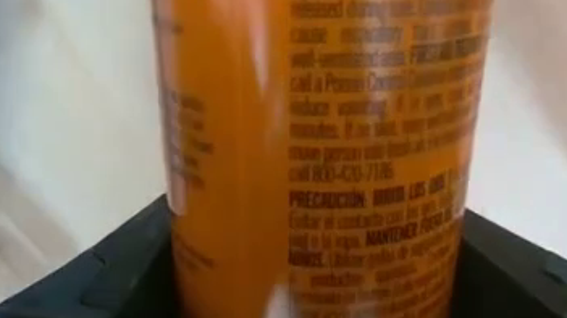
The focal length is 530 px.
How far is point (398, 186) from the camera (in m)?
0.06
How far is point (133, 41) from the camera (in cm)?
19.5
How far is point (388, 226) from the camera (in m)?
0.06
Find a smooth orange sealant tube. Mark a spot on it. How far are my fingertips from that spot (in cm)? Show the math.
Where the fingertips would meet: pixel (301, 202), depth ~ 10.9 cm
Smooth orange sealant tube: pixel (307, 96), depth ~ 5.6 cm
Ahead = object depth - fingertip depth = 5.6 - 10.9 = -5.3 cm
Right of the fingertips ~ -0.4 cm
Down from the fingertips ~ -2.0 cm
Distance = sqrt(ahead**2 + right**2 + down**2) = sqrt((-5.3)**2 + (-0.4)**2 + (-2.0)**2) = 5.7 cm
